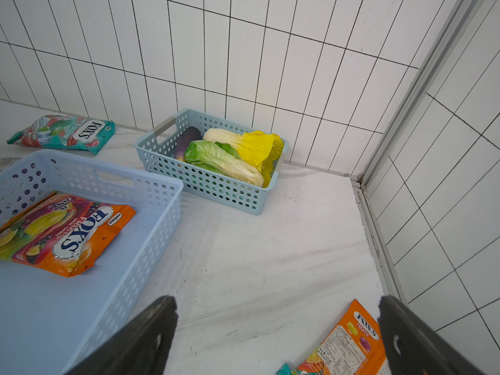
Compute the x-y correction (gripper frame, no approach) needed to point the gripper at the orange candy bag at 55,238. Left by 0.329m; down by 0.113m.
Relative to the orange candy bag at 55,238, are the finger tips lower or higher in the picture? Lower.
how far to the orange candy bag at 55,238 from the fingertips ~0.391m.
